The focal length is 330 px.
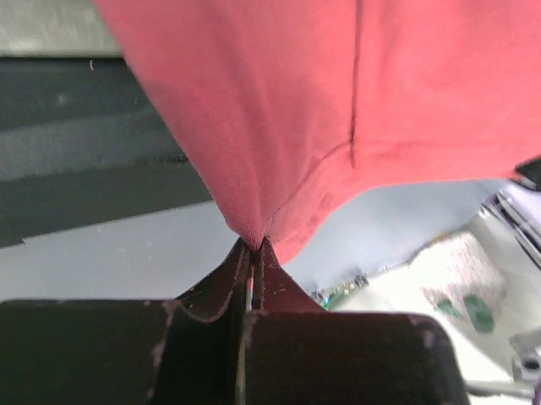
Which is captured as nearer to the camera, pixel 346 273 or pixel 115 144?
pixel 115 144

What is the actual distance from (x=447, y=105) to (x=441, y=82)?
17 mm

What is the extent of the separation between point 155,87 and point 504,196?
72.6cm

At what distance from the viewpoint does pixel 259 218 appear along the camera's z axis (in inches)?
6.12

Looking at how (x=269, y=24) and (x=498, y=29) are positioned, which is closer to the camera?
(x=269, y=24)

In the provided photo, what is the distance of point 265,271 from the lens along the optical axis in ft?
0.329

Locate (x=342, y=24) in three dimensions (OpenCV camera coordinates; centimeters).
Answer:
(3.7, -9.0, 16.3)

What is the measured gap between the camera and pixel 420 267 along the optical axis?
2.720ft

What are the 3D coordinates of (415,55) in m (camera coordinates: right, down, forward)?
(0.082, -0.084, 0.183)

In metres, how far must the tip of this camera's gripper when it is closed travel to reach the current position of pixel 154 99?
0.092

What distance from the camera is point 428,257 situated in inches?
31.79

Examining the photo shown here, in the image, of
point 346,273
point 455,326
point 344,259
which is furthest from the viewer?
point 455,326

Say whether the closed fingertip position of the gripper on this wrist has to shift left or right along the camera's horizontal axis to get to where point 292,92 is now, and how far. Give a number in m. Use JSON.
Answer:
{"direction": "right", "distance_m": 0.019}

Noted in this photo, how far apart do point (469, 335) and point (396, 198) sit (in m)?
0.626

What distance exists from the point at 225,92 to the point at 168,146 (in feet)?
0.174

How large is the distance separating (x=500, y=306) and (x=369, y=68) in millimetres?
822

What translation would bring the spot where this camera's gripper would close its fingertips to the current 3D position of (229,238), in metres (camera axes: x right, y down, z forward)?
(-0.034, 0.016, 0.183)

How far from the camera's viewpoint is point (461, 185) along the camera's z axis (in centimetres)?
51.7

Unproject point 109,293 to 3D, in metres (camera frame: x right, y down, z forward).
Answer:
(-0.156, 0.086, 0.320)

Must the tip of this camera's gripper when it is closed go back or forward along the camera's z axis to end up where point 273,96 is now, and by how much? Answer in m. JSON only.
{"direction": "forward", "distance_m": 0.033}

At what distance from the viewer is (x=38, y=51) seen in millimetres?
137

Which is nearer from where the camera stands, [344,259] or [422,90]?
[422,90]

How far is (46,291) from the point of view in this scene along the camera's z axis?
27.1 cm

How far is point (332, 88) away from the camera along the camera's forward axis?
7.50 inches

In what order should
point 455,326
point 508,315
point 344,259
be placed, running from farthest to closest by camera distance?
point 455,326, point 508,315, point 344,259

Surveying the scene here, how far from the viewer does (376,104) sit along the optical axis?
0.207 metres

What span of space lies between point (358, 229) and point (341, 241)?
0.103 feet
